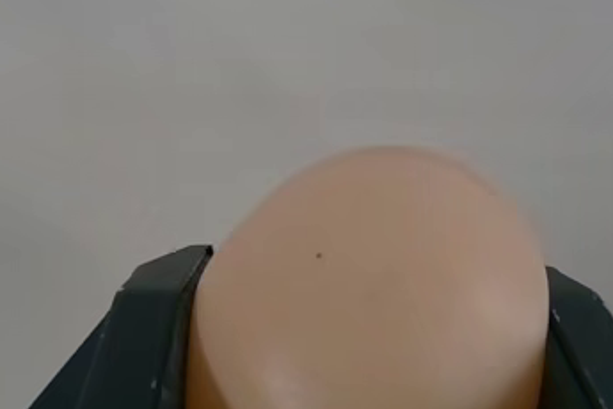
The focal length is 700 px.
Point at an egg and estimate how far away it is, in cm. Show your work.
Pixel: (366, 344)
Opposite edges: (189, 360), (542, 360)
Size in pixels = 542 - 189 = 353 px
Real size ≈ 3.6 cm
Distance = focal length * real size / size in pixels = 700 * 3.6 / 353 = 7.1 cm
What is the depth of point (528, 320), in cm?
7.2
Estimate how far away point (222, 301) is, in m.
0.07
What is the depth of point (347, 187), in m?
0.08
